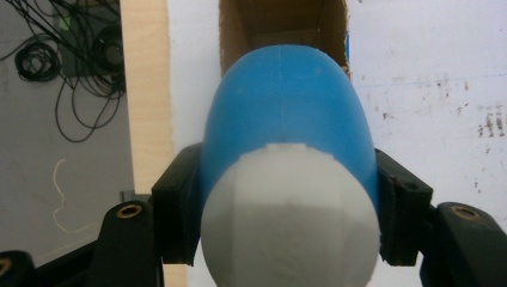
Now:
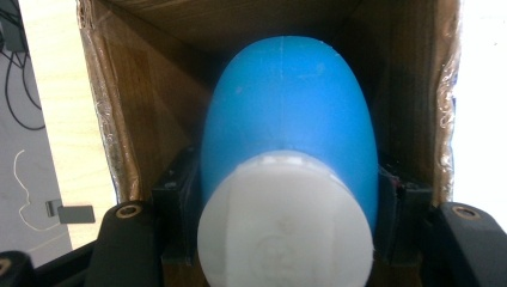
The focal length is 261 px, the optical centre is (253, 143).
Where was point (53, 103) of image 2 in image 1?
[138, 123]
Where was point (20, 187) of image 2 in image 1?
[57, 191]
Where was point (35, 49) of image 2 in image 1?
[132, 88]
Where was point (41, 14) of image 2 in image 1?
[139, 67]
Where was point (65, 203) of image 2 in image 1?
[137, 192]
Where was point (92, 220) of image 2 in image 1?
hidden
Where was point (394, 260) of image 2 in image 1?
on the gripper
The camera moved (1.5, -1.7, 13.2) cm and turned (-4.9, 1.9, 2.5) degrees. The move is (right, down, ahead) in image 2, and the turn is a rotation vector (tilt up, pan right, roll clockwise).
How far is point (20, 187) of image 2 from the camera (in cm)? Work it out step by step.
Same point in image 1: (57, 191)
Lens distortion: small
With the camera's turn undone = (57, 191) rotated by (4.9, -1.9, -2.5) degrees = (48, 178)
Disparity in x = 48 - 20 = 28 px
Pixels from centre = 48 - 253 = -205 px
Depth = (focal length · move right - pixels from centre · move ahead) / disparity = (261 · 1.5 - (-205) · 13.2) / 28 = (391.5 - (-2706)) / 28 = 3097.5 / 28 = 110.6 cm
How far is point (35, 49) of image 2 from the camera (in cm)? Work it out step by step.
Same point in image 1: (132, 88)
Lens distortion: small
With the camera's turn undone = (132, 88) rotated by (4.9, -1.9, -2.5) degrees = (116, 69)
Disparity in x = 116 - 35 = 81 px
Pixels from centre = 116 - 253 = -137 px
Depth = (focal length · move right - pixels from centre · move ahead) / disparity = (261 · 1.5 - (-137) · 13.2) / 81 = (391.5 - (-1808.4)) / 81 = 2199.9 / 81 = 27.2 cm
